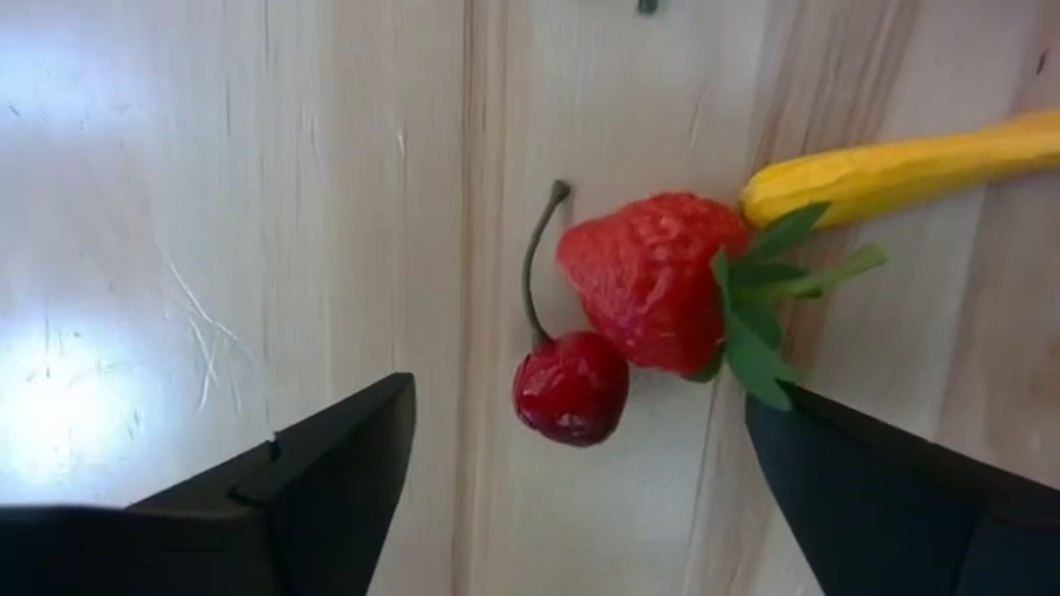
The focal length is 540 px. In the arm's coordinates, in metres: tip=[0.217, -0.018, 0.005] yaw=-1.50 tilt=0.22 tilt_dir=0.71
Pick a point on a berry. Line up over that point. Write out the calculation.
Berry: at (635, 255)
Going straight down, the gripper lands at: (584, 396)
Gap right in the image ≈ 0.008 m
Gap up in the image ≈ 0.030 m
Image right, in the arm's axes = (cos(yaw), sin(yaw)) = (cos(-1.50), sin(-1.50)) = (0.071, -0.997)
Image up, in the arm's axes = (-sin(yaw), cos(yaw)) = (0.997, 0.071)
Move = gap right × image right + gap up × image up = 0.008 × (0.071, -0.997) + 0.030 × (0.997, 0.071) = (0.030, -0.006) m
Goal = tip + move = (0.217, -0.018) + (0.030, -0.006) = (0.247, -0.024) m
Distance to move = √(0.030² + (-0.006)²) = 0.031 m
Already lined up (within 0.02 m)? 0.031 ≥ 0.02, so no
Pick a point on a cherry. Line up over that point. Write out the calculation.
Cherry: at (572, 374)
Going straight down, the gripper lands at: (584, 396)
Gap right in the image ≈ -0.002 m
Gap up in the image ≈ 0.007 m
Image right, in the arm's axes = (cos(yaw), sin(yaw)) = (cos(-1.50), sin(-1.50)) = (0.071, -0.997)
Image up, in the arm's axes = (-sin(yaw), cos(yaw)) = (0.997, 0.071)
Move = gap right × image right + gap up × image up = -0.002 × (0.071, -0.997) + 0.007 × (0.997, 0.071) = (0.007, 0.002) m
Goal = tip + move = (0.217, -0.018) + (0.007, 0.002) = (0.224, -0.016) m
Distance to move = √(0.007² + 0.002²) = 0.007 m
Already lined up (within 0.02 m)? 0.007 < 0.02, so yes
